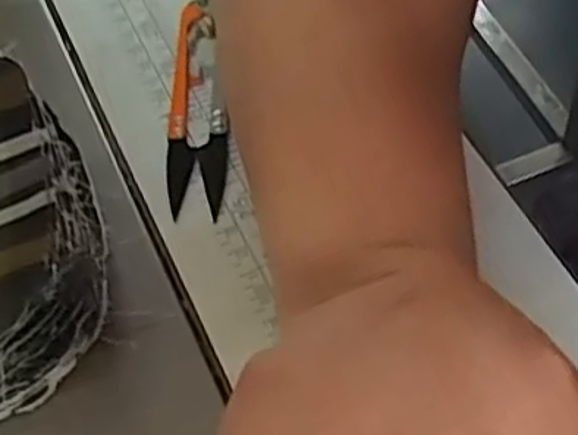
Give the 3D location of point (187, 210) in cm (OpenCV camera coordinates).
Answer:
(-3.6, -0.2, 31.5)

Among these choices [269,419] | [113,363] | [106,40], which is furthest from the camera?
[106,40]

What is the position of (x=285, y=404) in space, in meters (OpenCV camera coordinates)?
(-0.001, 0.040, 0.187)

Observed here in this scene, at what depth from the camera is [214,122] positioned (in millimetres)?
330

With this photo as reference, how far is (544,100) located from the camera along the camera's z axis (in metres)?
1.056

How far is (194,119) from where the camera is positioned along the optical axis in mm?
335

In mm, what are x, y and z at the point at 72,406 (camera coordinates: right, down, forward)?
(-71, 62, 290)

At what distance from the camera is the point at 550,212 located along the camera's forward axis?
48.4cm

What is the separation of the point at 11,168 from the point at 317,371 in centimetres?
14.7

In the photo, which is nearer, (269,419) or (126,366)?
(269,419)

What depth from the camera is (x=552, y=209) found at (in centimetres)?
48.3

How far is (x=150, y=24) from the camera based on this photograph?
0.365 meters

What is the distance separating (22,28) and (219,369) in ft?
0.682

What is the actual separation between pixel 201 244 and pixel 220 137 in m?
0.045

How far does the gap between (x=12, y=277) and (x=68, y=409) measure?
0.054 m

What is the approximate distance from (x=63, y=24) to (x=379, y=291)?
0.647ft

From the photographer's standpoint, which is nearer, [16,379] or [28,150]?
[16,379]

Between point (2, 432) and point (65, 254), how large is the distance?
0.063 m

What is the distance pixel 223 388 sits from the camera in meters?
0.286

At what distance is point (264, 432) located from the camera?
0.184 metres

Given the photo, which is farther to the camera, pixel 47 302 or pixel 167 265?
pixel 167 265

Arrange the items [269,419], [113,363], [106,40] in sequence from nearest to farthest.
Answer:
[269,419]
[113,363]
[106,40]

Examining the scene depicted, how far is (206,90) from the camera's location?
346mm
